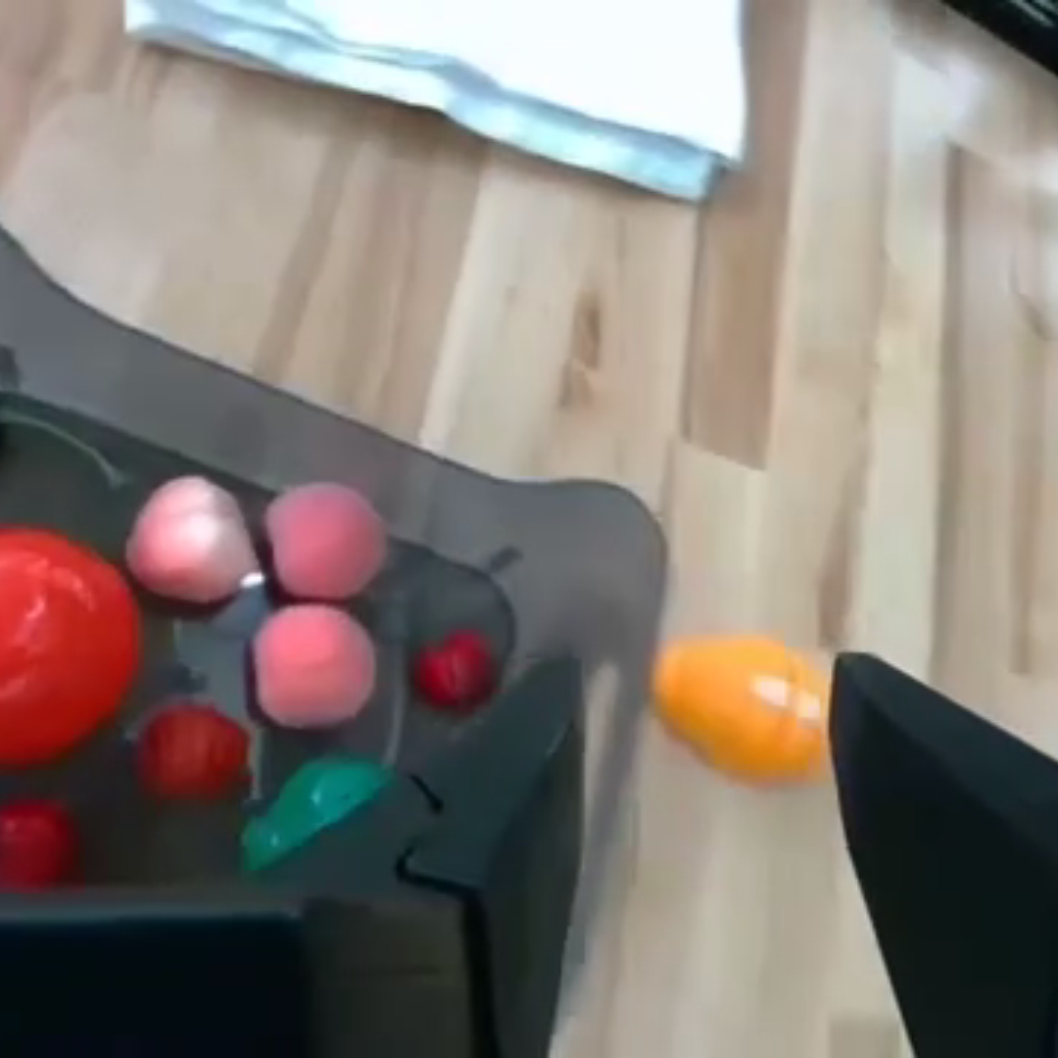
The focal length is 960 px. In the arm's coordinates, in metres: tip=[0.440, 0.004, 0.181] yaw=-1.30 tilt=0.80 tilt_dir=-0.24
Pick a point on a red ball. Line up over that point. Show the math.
Red ball: pixel (1, 627)
Spot straight below the gripper: (376, 797)
Offset right in the picture ≈ -0.093 m
Offset up in the picture ≈ 0.031 m
Picture right, in the arm's axes = (cos(yaw), sin(yaw)) = (cos(-1.30), sin(-1.30)) = (0.267, -0.964)
Picture up, in the arm's axes = (-sin(yaw), cos(yaw)) = (0.964, 0.267)
Move = offset right × picture right + offset up × picture up = -0.093 × (0.267, -0.964) + 0.031 × (0.964, 0.267) = (0.005, 0.098) m
Goal = tip + move = (0.440, 0.004) + (0.005, 0.098) = (0.445, 0.102) m
Distance to move = √(0.005² + 0.098²) = 0.098 m
Already lined up (within 0.02 m)? 0.098 ≥ 0.02, so no
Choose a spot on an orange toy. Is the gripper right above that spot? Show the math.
Orange toy: pixel (739, 689)
Spot straight below the gripper: (376, 797)
Offset right in the picture ≈ 0.110 m
Offset up in the picture ≈ 0.036 m
Picture right, in the arm's axes = (cos(yaw), sin(yaw)) = (cos(-1.30), sin(-1.30)) = (0.267, -0.964)
Picture up, in the arm's axes = (-sin(yaw), cos(yaw)) = (0.964, 0.267)
Move = offset right × picture right + offset up × picture up = 0.110 × (0.267, -0.964) + 0.036 × (0.964, 0.267) = (0.064, -0.096) m
Goal = tip + move = (0.440, 0.004) + (0.064, -0.096) = (0.504, -0.092) m
Distance to move = √(0.064² + (-0.096)²) = 0.115 m
Lined up (within 0.02 m)? 0.115 ≥ 0.02, so no
